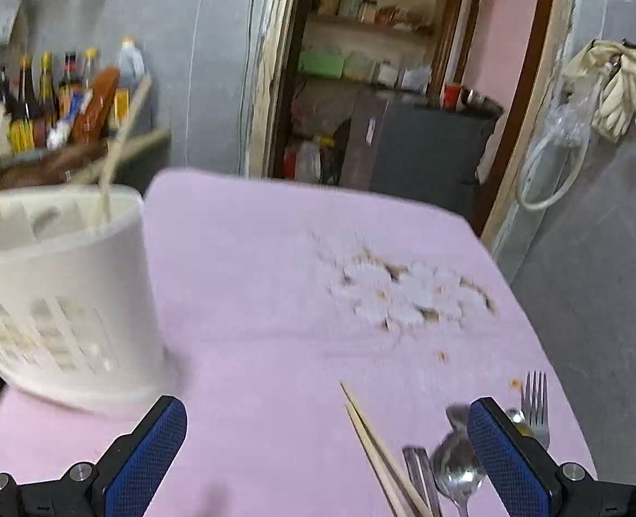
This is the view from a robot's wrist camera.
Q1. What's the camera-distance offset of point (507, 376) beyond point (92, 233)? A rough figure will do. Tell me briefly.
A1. Close to 12 cm.

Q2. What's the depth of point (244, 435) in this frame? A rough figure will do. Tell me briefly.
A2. Estimated at 18 cm.

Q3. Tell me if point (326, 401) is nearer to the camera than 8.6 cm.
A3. No

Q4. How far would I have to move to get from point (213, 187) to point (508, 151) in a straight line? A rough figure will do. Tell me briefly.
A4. I'd say 84 cm.

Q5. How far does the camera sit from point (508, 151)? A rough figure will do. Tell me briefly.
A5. Roughly 85 cm from the viewpoint.

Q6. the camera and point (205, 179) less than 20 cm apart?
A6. No

